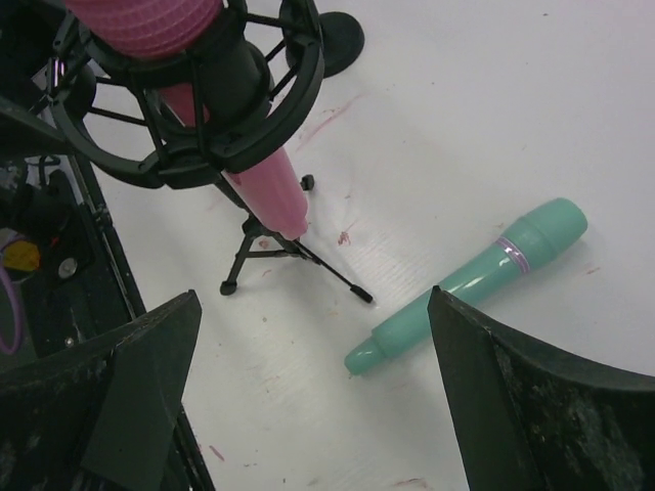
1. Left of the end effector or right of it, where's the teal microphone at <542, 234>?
Right.
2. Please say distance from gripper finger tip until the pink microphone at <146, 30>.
10 centimeters.
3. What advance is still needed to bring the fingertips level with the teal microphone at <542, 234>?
14 centimeters.
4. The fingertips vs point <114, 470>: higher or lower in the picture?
Higher.
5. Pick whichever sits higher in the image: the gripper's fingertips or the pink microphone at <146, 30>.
The pink microphone at <146, 30>.
